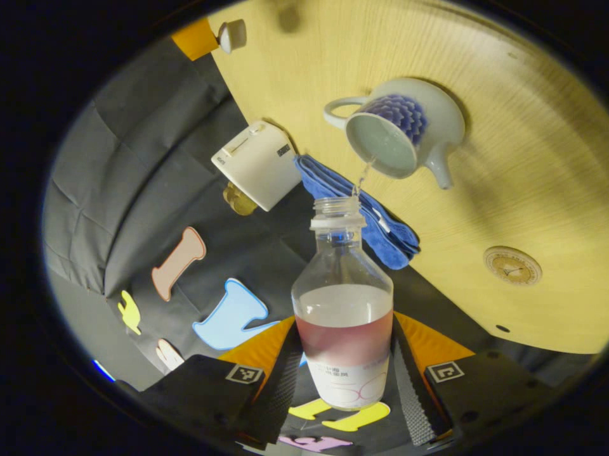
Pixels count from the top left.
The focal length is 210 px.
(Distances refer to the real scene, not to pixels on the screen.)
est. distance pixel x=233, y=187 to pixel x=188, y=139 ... 12 inches
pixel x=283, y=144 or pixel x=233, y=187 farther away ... pixel x=233, y=187
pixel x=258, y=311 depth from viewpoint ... 22 inches
